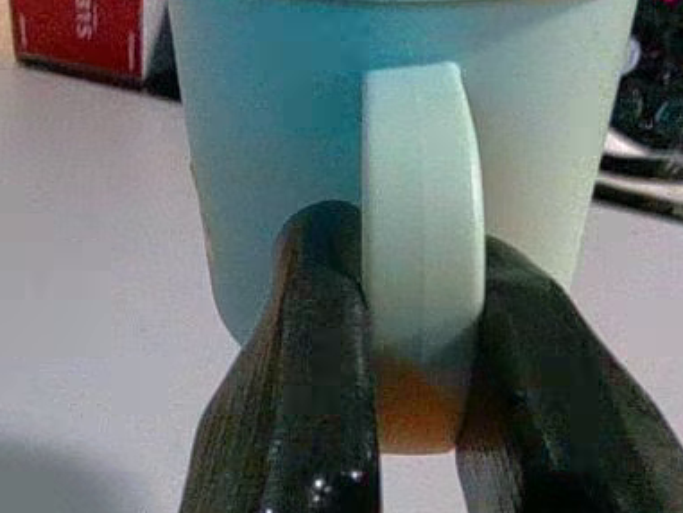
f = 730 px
### What's the z-distance of pixel (445, 115) from the camera? Reply in plain English.
Pixel (445, 115) is at a depth of 3.3 inches.

### What's the z-distance of pixel (135, 52) from the camera? Reply in plain English.
Pixel (135, 52) is at a depth of 28.6 inches.

### What's the z-distance of pixel (29, 56) from the camera? Reply in plain English.
Pixel (29, 56) is at a depth of 29.7 inches.

### What's the z-distance of pixel (60, 447) from the camera? Reply in plain English.
Pixel (60, 447) is at a depth of 11.7 inches.

